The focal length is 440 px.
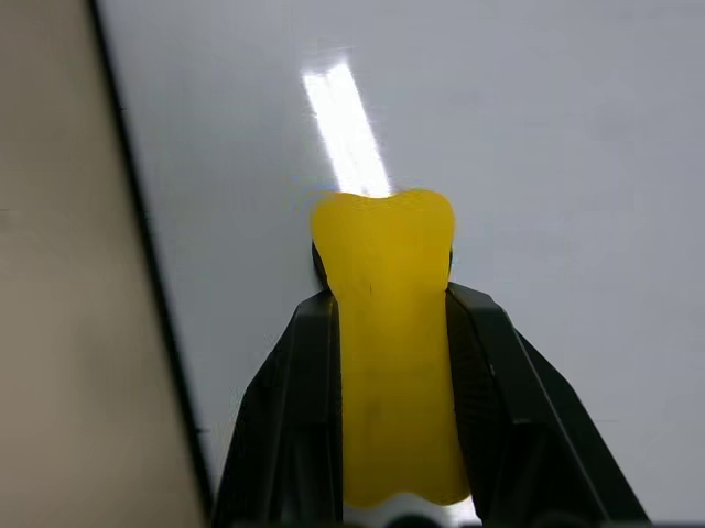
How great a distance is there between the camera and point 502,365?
0.07 m

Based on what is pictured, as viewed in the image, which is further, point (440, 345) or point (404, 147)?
point (404, 147)

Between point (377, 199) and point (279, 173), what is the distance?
0.04m

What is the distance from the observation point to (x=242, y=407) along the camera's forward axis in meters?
0.07

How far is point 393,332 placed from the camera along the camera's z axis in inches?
3.45

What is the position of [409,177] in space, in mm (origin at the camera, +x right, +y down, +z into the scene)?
(18, -25, 126)

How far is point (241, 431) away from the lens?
0.203ft

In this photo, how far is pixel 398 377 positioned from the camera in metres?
0.09

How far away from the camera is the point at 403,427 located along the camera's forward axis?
0.08 m

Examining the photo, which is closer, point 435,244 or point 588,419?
point 588,419

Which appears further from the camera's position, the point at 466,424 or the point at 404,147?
the point at 404,147

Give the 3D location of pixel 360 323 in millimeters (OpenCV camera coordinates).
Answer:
(3, 12, 88)

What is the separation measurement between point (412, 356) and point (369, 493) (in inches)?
1.05

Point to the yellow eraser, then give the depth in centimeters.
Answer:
(382, 274), 9.4 centimeters

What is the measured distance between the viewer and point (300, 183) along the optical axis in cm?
12.4

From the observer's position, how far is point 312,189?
0.12 m

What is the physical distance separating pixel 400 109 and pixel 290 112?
0.03 metres
